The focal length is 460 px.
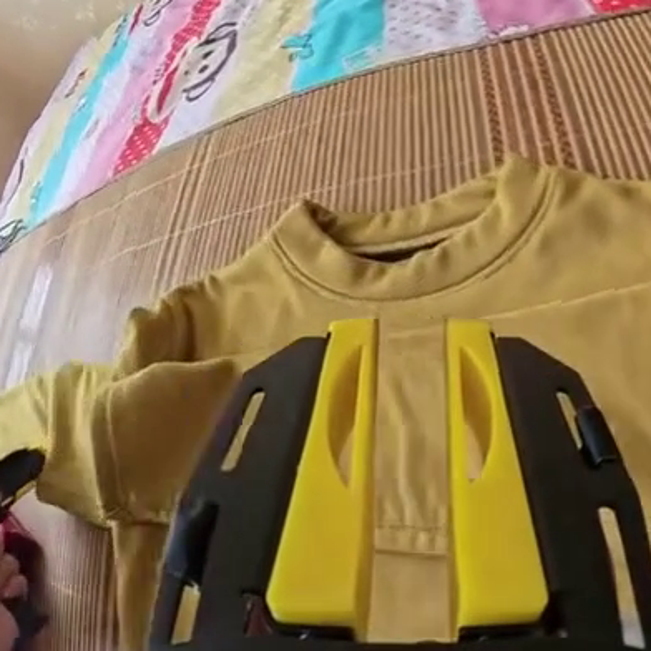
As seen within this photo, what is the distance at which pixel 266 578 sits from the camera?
0.06 m

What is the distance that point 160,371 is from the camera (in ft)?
1.13

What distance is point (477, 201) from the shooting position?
316mm

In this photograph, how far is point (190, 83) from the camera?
0.68 metres

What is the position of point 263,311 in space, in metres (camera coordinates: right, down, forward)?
(-0.050, -0.011, 0.374)

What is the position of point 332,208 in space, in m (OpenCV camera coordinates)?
(0.005, -0.101, 0.396)

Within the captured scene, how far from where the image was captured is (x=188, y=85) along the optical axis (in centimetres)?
67.7

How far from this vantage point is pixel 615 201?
10.22 inches

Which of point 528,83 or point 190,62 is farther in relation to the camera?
point 190,62

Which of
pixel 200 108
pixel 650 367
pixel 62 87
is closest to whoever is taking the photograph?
pixel 650 367

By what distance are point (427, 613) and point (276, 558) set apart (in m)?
0.22

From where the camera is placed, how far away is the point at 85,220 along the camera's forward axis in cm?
65.6

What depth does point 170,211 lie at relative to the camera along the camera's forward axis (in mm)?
526

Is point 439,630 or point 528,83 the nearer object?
point 439,630

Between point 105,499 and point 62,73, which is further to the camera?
point 62,73

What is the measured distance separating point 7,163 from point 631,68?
178.5 cm

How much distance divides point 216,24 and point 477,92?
60.9 centimetres

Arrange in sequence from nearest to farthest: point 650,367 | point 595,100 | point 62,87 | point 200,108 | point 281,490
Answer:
point 281,490 < point 650,367 < point 595,100 < point 200,108 < point 62,87

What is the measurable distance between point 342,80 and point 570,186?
30.2 centimetres

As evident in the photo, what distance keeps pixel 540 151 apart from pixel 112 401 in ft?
1.23

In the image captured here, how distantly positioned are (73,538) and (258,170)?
414 mm

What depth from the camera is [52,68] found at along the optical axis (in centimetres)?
133.5

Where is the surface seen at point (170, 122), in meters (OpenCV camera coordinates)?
(-0.239, -0.300, 0.648)
